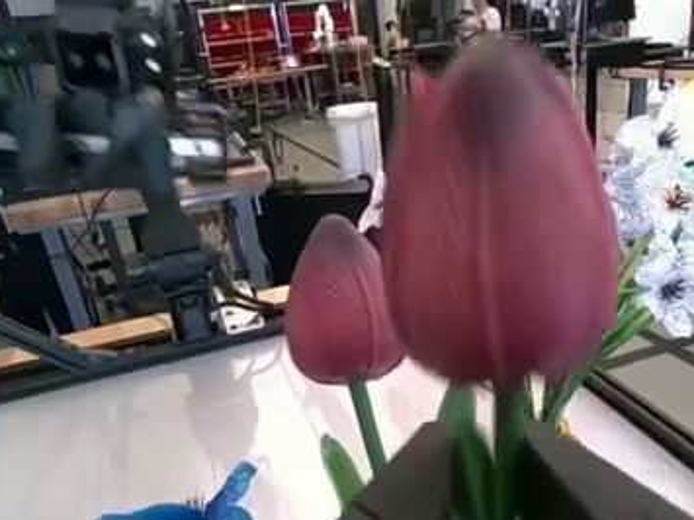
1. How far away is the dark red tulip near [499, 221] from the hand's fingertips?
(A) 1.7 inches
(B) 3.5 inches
A
